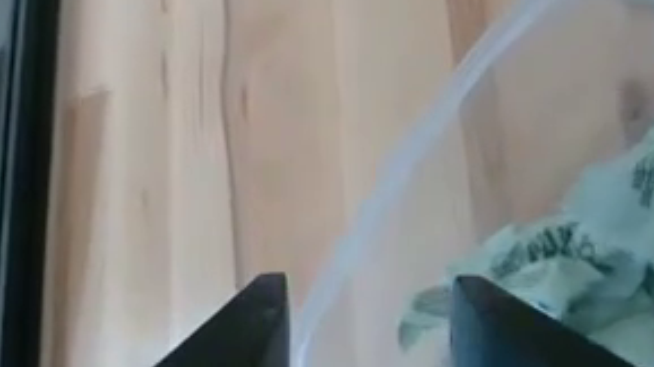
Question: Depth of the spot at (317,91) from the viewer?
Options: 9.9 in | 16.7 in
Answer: 9.9 in

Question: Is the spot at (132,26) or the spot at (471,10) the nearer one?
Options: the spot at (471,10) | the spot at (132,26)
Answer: the spot at (471,10)

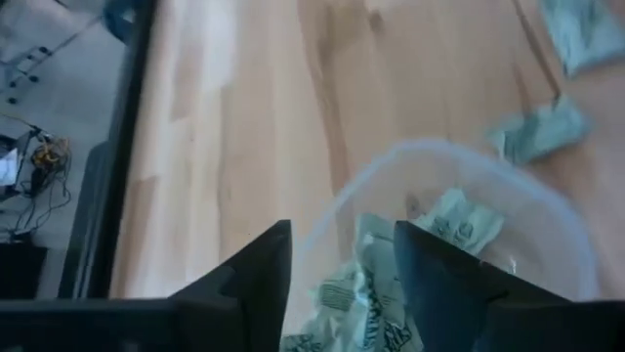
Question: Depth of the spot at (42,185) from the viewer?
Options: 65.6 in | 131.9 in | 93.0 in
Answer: 93.0 in

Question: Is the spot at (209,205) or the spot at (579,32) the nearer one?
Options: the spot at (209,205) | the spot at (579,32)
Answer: the spot at (579,32)

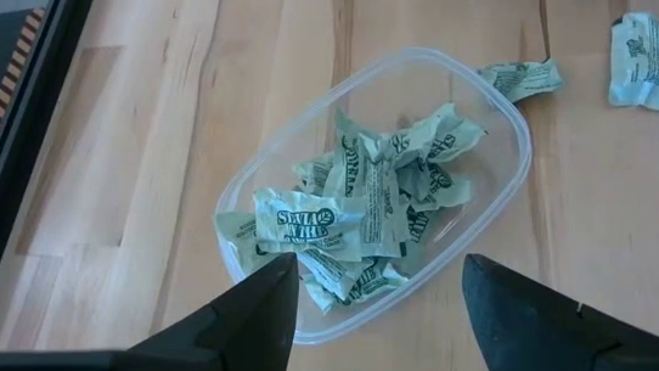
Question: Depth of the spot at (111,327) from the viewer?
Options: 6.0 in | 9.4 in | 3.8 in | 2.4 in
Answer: 9.4 in

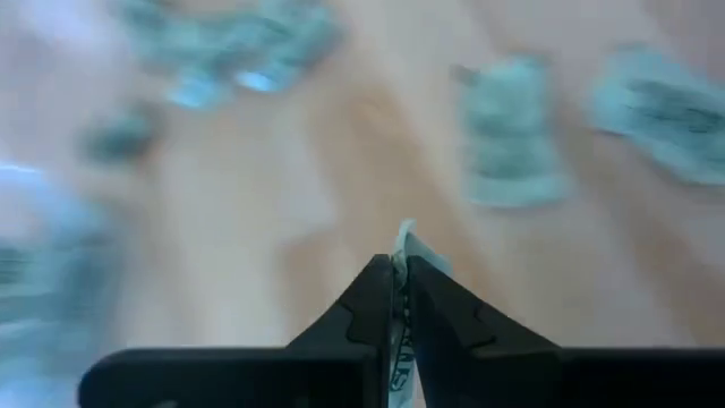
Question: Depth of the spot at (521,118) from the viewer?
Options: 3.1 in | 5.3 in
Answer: 5.3 in

